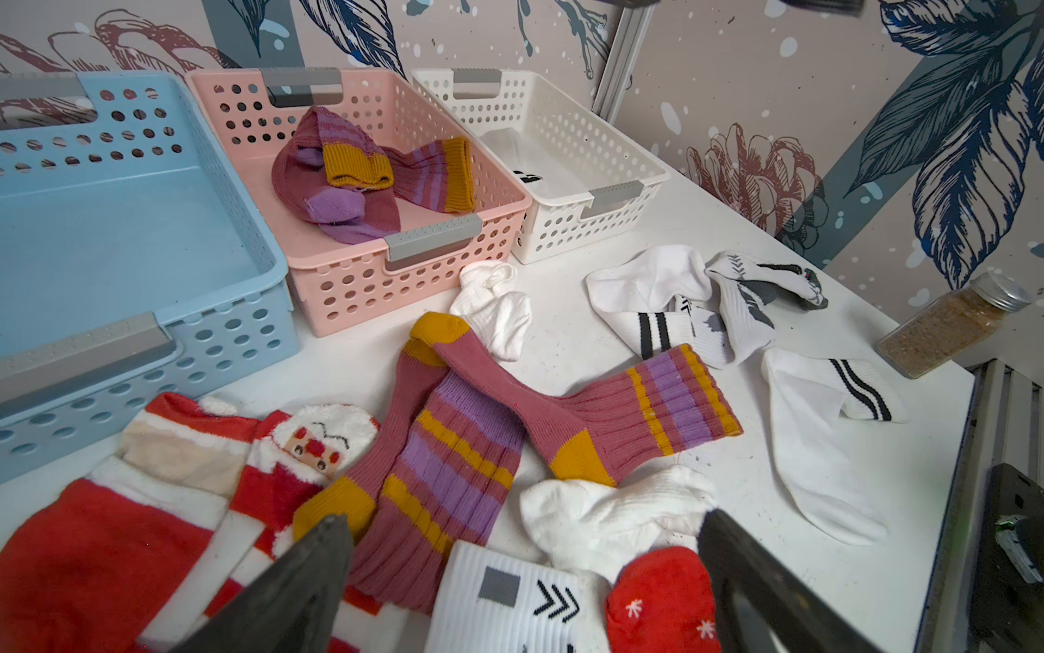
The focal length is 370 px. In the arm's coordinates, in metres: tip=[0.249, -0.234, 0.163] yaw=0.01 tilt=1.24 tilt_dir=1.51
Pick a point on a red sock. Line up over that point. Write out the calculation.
Red sock: pixel (661, 599)
Going straight down, the gripper lands at: (464, 612)
Error right in the image ≈ 0.117 m
Error up in the image ≈ 0.009 m
Image right, in the arm's axes = (cos(yaw), sin(yaw)) = (cos(0.01), sin(0.01)) = (1.000, 0.010)
Image up, in the arm's axes = (-sin(yaw), cos(yaw)) = (-0.010, 1.000)
Move = error right × image right + error up × image up = 0.117 × (1.000, 0.010) + 0.009 × (-0.010, 1.000) = (0.117, 0.010) m
Target = tip + move = (0.249, -0.234) + (0.117, 0.010) = (0.366, -0.224) m
Distance to move = √(0.117² + 0.010²) = 0.117 m
Lined up to begin with (within 0.02 m)? 0.117 ≥ 0.02, so no
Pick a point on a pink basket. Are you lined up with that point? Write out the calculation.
Pink basket: pixel (346, 282)
Going straight down, the gripper lands at: (464, 612)
Error right in the image ≈ -0.109 m
Error up in the image ≈ 0.175 m
Image right, in the arm's axes = (cos(yaw), sin(yaw)) = (cos(0.01), sin(0.01)) = (1.000, 0.010)
Image up, in the arm's axes = (-sin(yaw), cos(yaw)) = (-0.010, 1.000)
Move = error right × image right + error up × image up = -0.109 × (1.000, 0.010) + 0.175 × (-0.010, 1.000) = (-0.111, 0.174) m
Target = tip + move = (0.249, -0.234) + (-0.111, 0.174) = (0.138, -0.060) m
Distance to move = √((-0.111)² + 0.174²) = 0.206 m
Lined up (within 0.02 m)? 0.206 ≥ 0.02, so no
